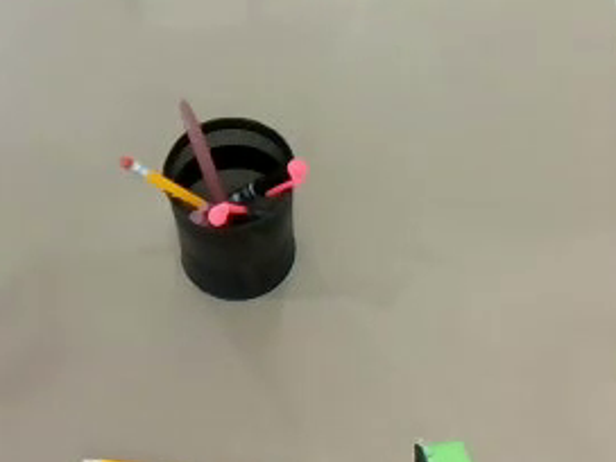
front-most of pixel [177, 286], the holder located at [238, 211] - The holder located at [238, 211].
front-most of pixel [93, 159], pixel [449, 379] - Pixel [449, 379].
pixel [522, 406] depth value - 53 centimetres.
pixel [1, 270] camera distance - 58 centimetres.
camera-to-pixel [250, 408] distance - 53 centimetres.
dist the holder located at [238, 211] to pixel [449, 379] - 19 centimetres.
